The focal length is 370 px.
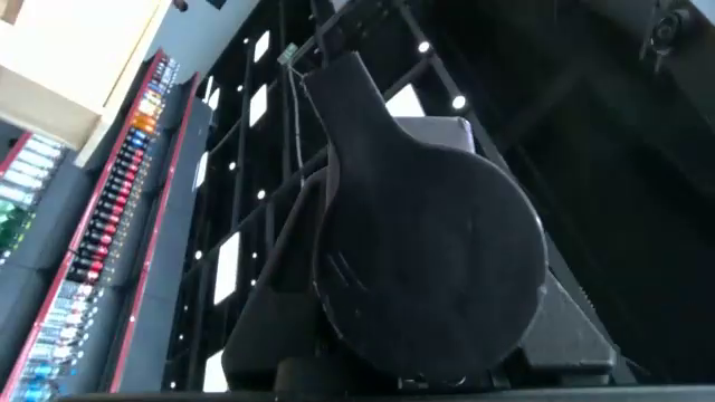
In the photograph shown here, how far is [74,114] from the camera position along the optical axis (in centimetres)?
75.3

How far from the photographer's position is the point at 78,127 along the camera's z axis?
76.6 cm

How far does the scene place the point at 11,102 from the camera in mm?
708
